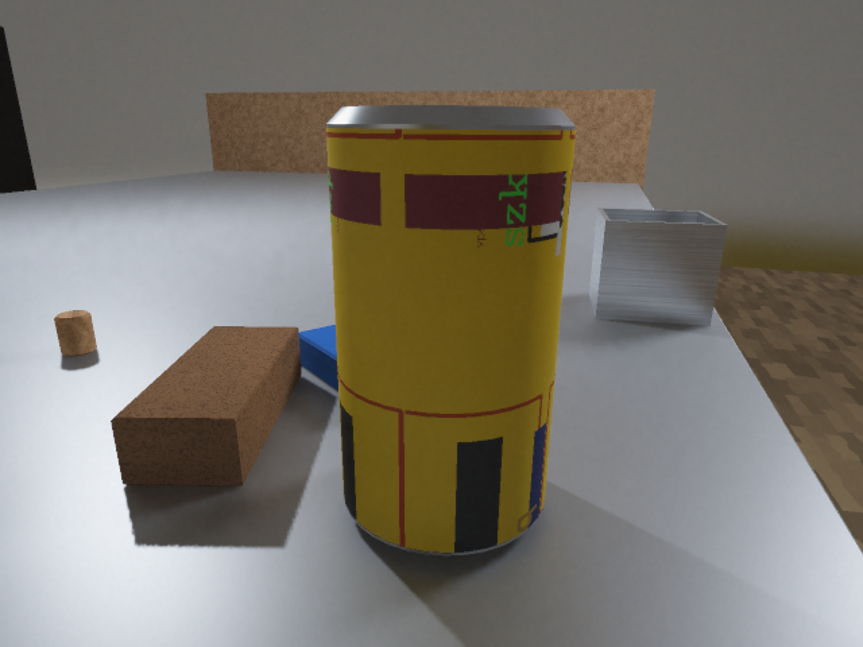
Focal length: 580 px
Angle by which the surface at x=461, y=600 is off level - 0 degrees
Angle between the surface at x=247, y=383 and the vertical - 89 degrees
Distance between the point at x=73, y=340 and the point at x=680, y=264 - 35 cm
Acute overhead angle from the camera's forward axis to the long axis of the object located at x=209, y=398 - 0 degrees
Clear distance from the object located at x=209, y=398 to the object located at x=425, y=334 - 4 cm
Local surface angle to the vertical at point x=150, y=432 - 0 degrees
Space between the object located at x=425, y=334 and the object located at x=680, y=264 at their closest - 19 cm
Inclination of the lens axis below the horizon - 19 degrees
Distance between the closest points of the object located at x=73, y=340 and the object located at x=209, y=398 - 8 cm
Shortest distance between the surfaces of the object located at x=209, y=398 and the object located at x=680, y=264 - 20 cm
